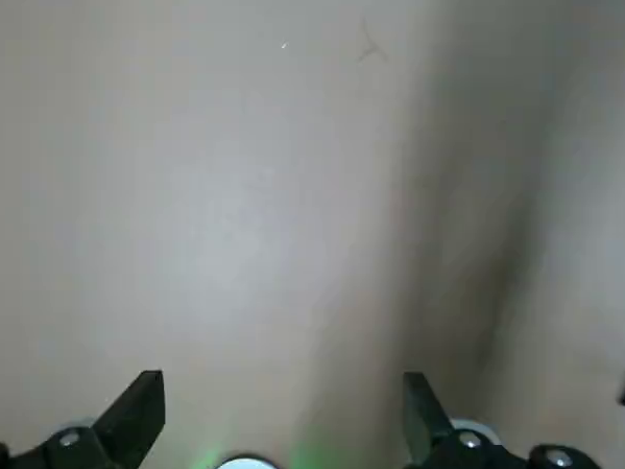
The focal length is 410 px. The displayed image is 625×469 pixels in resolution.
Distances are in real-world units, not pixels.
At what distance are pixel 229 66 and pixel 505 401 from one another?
689 mm

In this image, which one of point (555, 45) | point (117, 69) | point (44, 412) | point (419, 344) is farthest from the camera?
point (44, 412)

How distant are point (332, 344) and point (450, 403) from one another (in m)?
0.23

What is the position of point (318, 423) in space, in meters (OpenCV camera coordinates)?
(0.011, 0.331, 0.697)

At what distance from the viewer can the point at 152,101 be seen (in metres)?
0.60

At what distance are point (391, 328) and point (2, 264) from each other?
25.84 inches

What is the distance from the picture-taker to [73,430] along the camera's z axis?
0.10 meters

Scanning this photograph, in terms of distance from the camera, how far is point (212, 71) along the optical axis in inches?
23.05

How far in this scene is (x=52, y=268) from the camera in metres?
0.66

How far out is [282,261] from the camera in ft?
2.10

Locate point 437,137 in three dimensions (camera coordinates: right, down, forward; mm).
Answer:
(180, -140, 588)

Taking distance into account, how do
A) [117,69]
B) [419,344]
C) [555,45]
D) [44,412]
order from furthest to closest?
[44,412] → [419,344] → [117,69] → [555,45]

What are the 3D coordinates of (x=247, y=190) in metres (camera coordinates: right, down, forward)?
(-0.099, -0.066, 0.619)

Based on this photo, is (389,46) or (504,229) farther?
(504,229)

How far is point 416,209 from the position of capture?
0.61 metres

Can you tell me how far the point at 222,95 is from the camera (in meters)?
0.59

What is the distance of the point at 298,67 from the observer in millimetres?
579

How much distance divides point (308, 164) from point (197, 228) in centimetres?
20.0

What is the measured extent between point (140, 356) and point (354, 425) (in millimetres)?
390

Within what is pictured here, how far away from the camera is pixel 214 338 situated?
0.67 meters

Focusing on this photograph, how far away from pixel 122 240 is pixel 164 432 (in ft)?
1.18

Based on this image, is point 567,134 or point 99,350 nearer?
point 567,134
